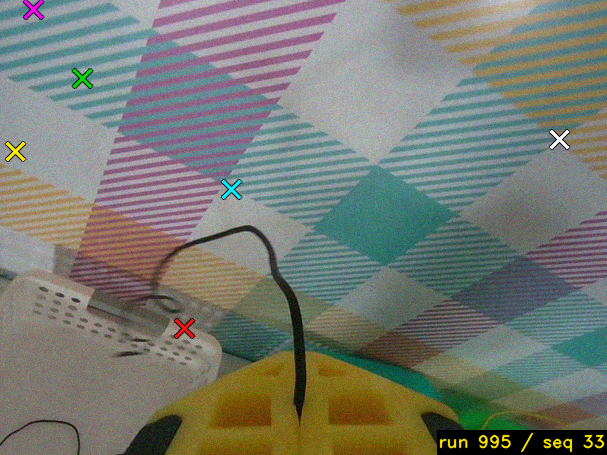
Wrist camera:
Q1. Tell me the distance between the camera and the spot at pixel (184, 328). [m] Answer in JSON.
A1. {"estimate_m": 0.403}

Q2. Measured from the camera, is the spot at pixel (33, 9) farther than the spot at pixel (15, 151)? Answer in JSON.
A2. {"estimate": false}

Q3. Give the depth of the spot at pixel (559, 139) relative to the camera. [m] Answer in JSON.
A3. {"estimate_m": 0.265}

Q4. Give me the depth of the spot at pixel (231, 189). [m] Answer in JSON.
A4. {"estimate_m": 0.315}

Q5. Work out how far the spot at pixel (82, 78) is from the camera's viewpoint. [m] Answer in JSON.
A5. {"estimate_m": 0.251}

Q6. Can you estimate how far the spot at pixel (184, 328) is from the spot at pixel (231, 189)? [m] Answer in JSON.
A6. {"estimate_m": 0.177}

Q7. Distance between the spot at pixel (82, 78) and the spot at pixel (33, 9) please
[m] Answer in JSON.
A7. {"estimate_m": 0.043}

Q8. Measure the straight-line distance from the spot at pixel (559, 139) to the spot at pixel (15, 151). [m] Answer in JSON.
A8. {"estimate_m": 0.409}

